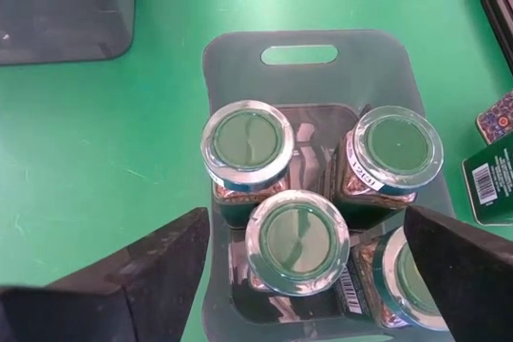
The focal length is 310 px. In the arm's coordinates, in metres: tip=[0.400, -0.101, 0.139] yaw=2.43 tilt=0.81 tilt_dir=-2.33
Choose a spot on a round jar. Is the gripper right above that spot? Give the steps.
Round jar: at (403, 291)
Spot straight below the gripper: (294, 240)
Error right in the image ≈ 0.045 m
Error up in the image ≈ -0.020 m
Image right, in the arm's axes = (cos(yaw), sin(yaw)) = (cos(2.43), sin(2.43)) = (-0.757, 0.653)
Image up, in the arm's axes = (-sin(yaw), cos(yaw)) = (-0.653, -0.757)
Move = error right × image right + error up × image up = 0.045 × (-0.757, 0.653) + (-0.020) × (-0.653, -0.757) = (-0.021, 0.045) m
Target = tip + move = (0.400, -0.101) + (-0.021, 0.045) = (0.379, -0.056) m
Distance to move = √((-0.021)² + 0.045²) = 0.050 m
Lined up (within 0.02 m)? 0.050 ≥ 0.02, so no
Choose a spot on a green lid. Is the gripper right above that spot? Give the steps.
Green lid: at (247, 133)
Spot straight below the gripper: (294, 240)
Error right in the image ≈ -0.022 m
Error up in the image ≈ 0.050 m
Image right, in the arm's axes = (cos(yaw), sin(yaw)) = (cos(2.43), sin(2.43)) = (-0.757, 0.653)
Image up, in the arm's axes = (-sin(yaw), cos(yaw)) = (-0.653, -0.757)
Move = error right × image right + error up × image up = -0.022 × (-0.757, 0.653) + 0.050 × (-0.653, -0.757) = (-0.016, -0.052) m
Target = tip + move = (0.400, -0.101) + (-0.016, -0.052) = (0.384, -0.153) m
Distance to move = √((-0.016)² + (-0.052)²) = 0.054 m
Lined up (within 0.02 m)? 0.054 ≥ 0.02, so no
